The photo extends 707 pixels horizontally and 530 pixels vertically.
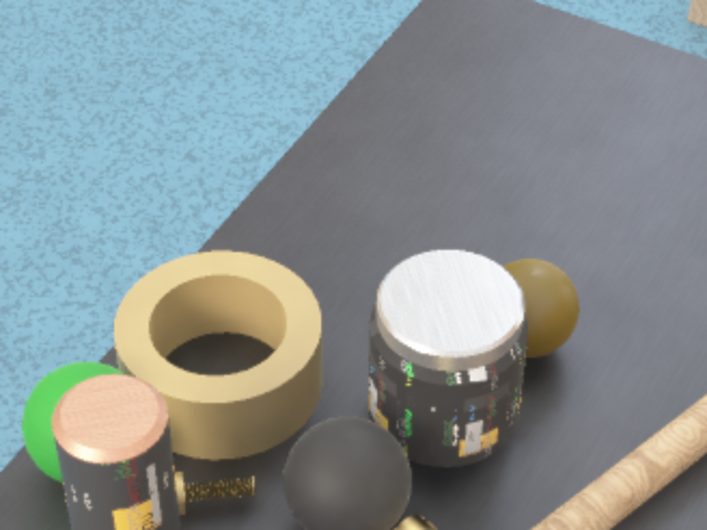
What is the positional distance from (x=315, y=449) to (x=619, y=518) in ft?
0.547

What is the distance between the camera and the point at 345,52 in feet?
7.253

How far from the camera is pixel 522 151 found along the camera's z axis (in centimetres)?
112.2

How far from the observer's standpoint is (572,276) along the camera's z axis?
1.042m

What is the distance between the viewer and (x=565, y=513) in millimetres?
885

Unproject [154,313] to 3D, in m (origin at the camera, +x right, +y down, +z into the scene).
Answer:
(-0.111, 0.027, 0.957)

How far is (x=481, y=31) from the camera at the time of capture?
3.975 ft

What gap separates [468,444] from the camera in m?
0.920

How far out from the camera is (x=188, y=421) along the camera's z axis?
92.0cm

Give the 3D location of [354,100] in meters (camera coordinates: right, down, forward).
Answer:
(0.001, -0.110, 1.158)

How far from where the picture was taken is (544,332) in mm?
960

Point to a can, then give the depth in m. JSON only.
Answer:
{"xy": [121, 494], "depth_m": 0.793}

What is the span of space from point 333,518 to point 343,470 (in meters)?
0.025
